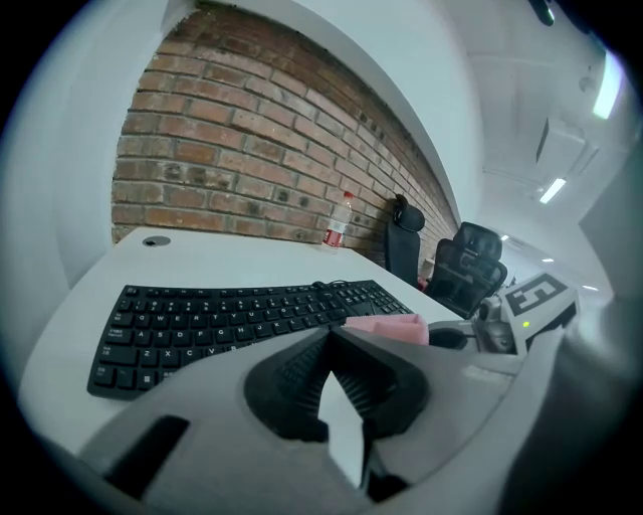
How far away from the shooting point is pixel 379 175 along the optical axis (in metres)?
0.664

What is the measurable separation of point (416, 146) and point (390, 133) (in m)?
0.293

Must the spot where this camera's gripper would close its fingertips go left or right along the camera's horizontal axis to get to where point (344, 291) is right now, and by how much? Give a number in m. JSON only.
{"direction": "right", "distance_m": 0.027}

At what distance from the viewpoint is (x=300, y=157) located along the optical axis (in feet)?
1.442

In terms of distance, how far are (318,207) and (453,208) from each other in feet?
5.944

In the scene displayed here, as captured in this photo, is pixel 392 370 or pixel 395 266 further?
pixel 395 266

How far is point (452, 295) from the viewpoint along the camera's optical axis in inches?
34.54

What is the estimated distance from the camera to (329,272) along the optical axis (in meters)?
0.399

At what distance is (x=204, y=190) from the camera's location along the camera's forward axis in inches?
12.88

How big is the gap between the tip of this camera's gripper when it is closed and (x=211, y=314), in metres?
0.128

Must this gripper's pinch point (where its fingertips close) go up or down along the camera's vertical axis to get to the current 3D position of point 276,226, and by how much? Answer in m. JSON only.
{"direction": "up", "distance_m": 0.148}

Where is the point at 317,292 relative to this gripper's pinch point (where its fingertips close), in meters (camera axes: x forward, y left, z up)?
(0.131, 0.019, -0.007)

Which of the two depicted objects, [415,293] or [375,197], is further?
[375,197]

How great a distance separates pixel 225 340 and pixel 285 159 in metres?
0.482

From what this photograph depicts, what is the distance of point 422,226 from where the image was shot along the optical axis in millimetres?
866

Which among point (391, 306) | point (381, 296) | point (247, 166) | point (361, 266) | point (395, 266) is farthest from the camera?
point (395, 266)

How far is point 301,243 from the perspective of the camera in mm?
562

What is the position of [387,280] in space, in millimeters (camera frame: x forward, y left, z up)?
(477, -205, -84)

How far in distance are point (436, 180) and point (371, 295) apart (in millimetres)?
1297

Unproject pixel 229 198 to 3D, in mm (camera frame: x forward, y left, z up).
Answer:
(376, 271, 160)

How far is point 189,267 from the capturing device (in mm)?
218

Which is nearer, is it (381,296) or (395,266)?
(381,296)

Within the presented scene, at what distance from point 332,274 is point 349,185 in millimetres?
403

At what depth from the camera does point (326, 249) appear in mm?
526

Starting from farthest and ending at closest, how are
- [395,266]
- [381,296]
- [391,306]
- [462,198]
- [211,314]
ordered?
[462,198] → [395,266] → [381,296] → [391,306] → [211,314]

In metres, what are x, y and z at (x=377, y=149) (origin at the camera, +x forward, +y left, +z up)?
(0.592, -0.238, 0.482)

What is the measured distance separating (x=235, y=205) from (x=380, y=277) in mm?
503
